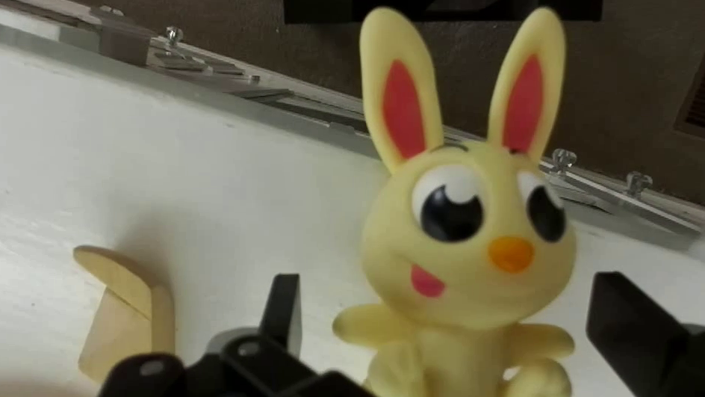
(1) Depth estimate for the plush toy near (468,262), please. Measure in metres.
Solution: 0.124 m
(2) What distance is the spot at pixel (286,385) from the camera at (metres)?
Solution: 0.098 m
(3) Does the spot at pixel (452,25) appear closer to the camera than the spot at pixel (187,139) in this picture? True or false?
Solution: False
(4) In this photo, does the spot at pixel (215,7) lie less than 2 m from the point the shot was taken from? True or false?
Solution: True
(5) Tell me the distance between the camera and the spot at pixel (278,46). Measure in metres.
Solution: 1.152 m
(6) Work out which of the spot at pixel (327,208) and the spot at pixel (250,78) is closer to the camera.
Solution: The spot at pixel (327,208)
